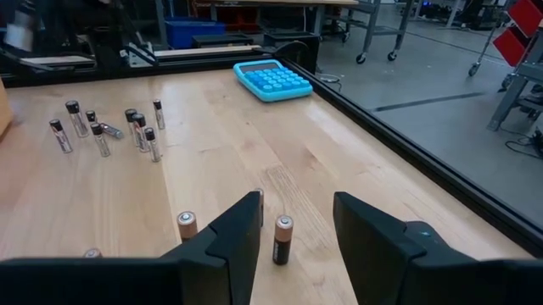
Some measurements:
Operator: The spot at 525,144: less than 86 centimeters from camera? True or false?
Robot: False
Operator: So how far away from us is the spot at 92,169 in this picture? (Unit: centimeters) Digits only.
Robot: 32
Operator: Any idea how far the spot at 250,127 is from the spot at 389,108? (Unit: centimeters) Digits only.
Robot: 233
